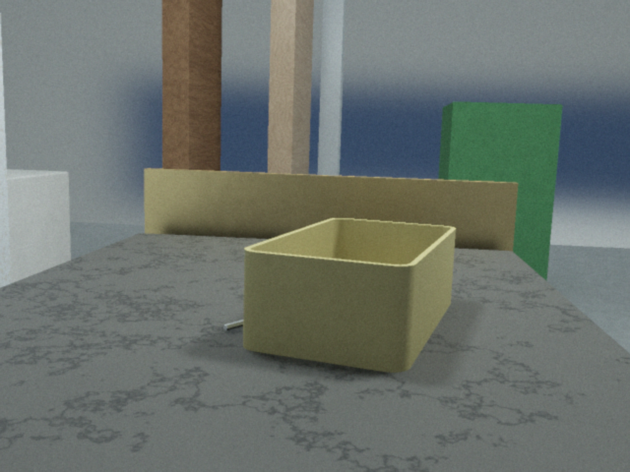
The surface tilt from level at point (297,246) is 90°.
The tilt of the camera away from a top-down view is 81°.
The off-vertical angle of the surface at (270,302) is 0°.
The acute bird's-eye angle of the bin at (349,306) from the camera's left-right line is 70°.
